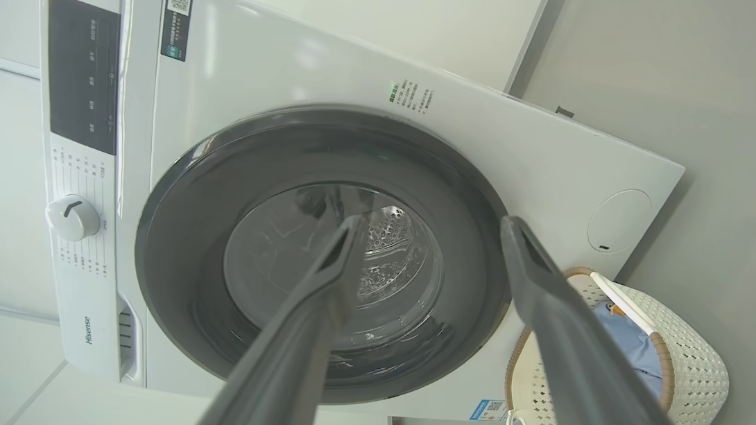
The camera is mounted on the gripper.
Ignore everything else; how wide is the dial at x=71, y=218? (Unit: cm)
5.5 cm.
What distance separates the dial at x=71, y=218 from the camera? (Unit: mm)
372 mm.
